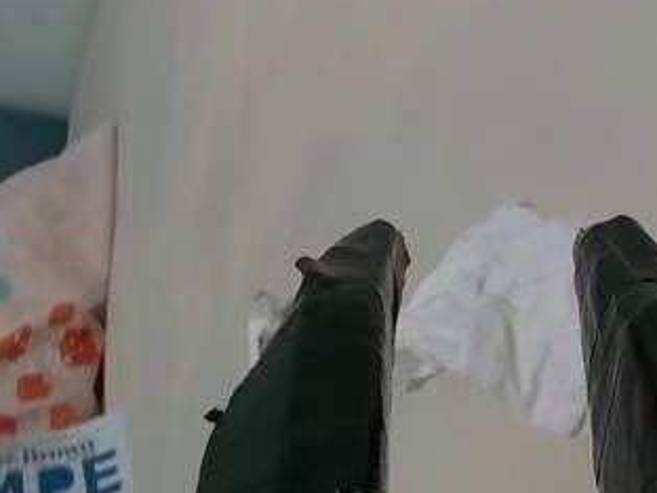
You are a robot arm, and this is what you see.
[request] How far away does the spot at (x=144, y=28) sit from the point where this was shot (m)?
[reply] 0.806 metres
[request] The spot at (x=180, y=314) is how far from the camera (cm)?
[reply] 54.5 centimetres
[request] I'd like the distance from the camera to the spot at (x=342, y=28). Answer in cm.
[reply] 35.3 centimetres
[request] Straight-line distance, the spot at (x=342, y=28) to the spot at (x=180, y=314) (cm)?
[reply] 25.3 centimetres
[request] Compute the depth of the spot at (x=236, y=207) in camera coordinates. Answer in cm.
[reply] 45.7 centimetres
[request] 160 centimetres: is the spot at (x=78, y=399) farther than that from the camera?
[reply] no
